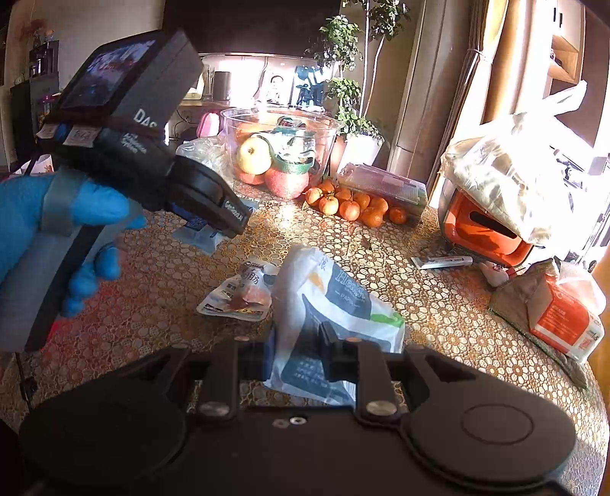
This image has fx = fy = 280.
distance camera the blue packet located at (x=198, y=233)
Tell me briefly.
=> Its depth is about 24.5 cm.
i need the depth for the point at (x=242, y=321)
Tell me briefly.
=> It's about 28.5 cm away.
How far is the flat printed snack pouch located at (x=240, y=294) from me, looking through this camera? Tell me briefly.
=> Roughly 29.6 cm from the viewpoint.
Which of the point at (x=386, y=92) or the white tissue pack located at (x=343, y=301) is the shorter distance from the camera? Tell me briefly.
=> The white tissue pack located at (x=343, y=301) is nearer the lens.
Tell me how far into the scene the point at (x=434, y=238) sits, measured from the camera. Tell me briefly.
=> Roughly 49.3 cm from the viewpoint.
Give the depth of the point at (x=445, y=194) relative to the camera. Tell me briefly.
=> It's roughly 46.3 cm from the lens.
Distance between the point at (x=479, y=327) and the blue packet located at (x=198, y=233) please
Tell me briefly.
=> The distance is about 35.8 cm.
